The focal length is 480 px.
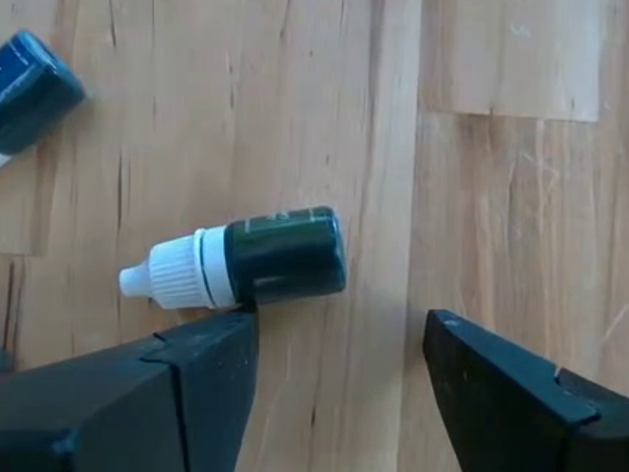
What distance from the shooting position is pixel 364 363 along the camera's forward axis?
112mm

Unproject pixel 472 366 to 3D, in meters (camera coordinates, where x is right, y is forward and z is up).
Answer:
(0.027, 0.082, -0.022)

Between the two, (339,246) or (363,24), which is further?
(363,24)

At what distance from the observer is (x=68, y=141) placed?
121 mm

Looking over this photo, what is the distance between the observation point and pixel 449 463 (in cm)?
10.9

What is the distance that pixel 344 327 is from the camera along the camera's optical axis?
11.4 cm

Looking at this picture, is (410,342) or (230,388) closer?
(230,388)

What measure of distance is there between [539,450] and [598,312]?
0.202ft

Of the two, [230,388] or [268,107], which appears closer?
[230,388]

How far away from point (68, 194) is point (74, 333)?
1.37 inches

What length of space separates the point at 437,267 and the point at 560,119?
1.88 inches

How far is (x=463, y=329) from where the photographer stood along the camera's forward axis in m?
0.093

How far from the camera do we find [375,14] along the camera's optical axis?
124 mm

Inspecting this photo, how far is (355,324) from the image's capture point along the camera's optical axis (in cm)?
11.4

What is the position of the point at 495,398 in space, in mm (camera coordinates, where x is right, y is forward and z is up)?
(28, 75, -26)

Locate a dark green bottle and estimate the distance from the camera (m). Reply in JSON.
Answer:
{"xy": [243, 264], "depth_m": 0.100}

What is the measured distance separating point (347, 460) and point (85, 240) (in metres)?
0.083

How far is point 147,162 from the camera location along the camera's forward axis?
0.394ft
